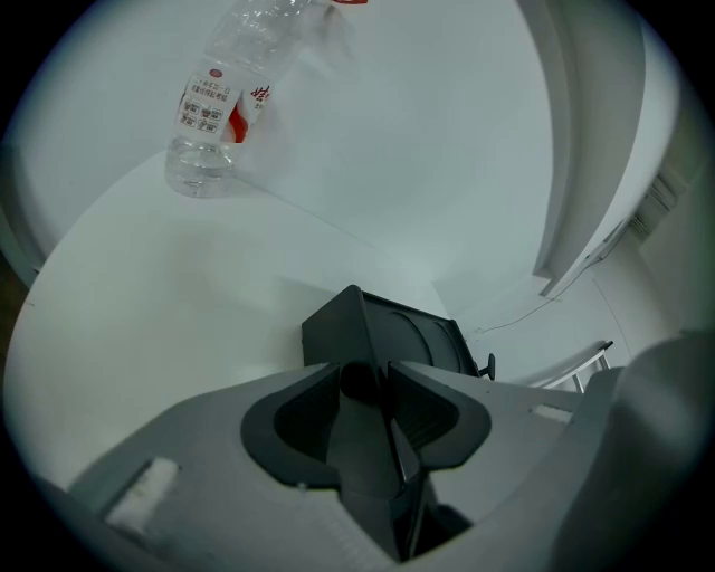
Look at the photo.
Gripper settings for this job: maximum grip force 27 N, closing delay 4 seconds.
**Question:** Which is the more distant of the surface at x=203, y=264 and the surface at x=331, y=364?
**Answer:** the surface at x=203, y=264

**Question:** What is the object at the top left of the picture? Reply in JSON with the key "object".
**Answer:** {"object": "clear plastic bottle"}

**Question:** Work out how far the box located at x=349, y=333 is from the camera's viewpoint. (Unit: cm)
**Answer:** ~11 centimeters

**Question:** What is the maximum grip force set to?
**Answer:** The maximum grip force is set to 27 N.

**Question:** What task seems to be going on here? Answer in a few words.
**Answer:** Reaching for the black box-like object

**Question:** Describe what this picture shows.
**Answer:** A wide-angle view past a gripper's dark jaws shows a black box-like object and a clear plastic bottle with a red and white label on a white surface, with white walls and a ladder in the background.

